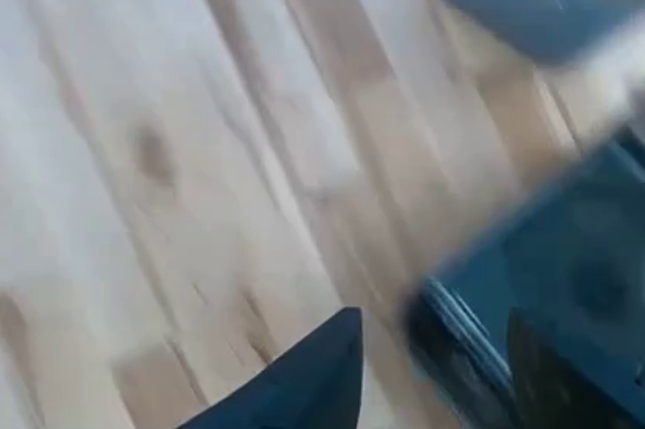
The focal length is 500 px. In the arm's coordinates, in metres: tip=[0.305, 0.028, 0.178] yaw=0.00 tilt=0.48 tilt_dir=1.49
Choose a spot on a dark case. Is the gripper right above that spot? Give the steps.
Dark case: pixel (594, 284)
Spot straight below the gripper: (392, 308)
Offset right in the image ≈ 0.099 m
Offset up in the image ≈ 0.014 m
Image right, in the arm's axes = (cos(yaw), sin(yaw)) = (cos(0.00), sin(0.00)) = (1.000, 0.000)
Image up, in the arm's axes = (-sin(yaw), cos(yaw)) = (0.000, 1.000)
Move = offset right × image right + offset up × image up = 0.099 × (1.000, 0.000) + 0.014 × (0.000, 1.000) = (0.099, 0.014) m
Goal = tip + move = (0.305, 0.028) + (0.099, 0.014) = (0.404, 0.042) m
Length of the move = √(0.099² + 0.014²) = 0.100 m
Lined up (within 0.02 m)? 0.100 ≥ 0.02, so no
